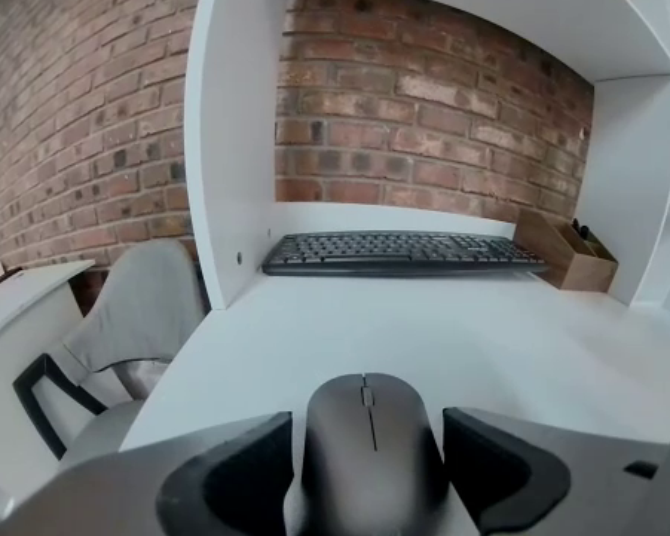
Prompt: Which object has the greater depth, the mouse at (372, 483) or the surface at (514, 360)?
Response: The surface at (514, 360) is the more distant one.

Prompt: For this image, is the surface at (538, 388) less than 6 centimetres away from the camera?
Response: No

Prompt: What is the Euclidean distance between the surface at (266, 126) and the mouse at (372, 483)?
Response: Straight line: 41.2 centimetres.

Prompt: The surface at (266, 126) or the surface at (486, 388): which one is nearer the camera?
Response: The nearer one is the surface at (486, 388).

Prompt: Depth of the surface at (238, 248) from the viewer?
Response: Maybe 25.6 centimetres.

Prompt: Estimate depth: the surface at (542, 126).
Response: I'd say 38.8 centimetres.

